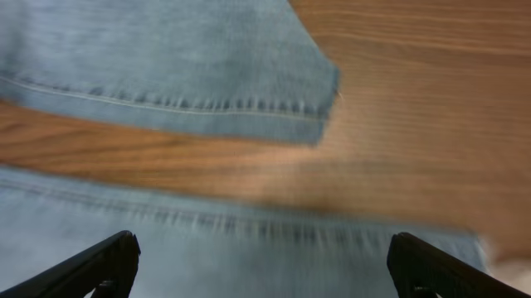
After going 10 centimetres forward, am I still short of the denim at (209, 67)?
Yes
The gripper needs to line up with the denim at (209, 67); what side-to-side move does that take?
Left 5.0 centimetres
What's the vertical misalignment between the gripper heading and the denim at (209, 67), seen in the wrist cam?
Up 3.6 centimetres
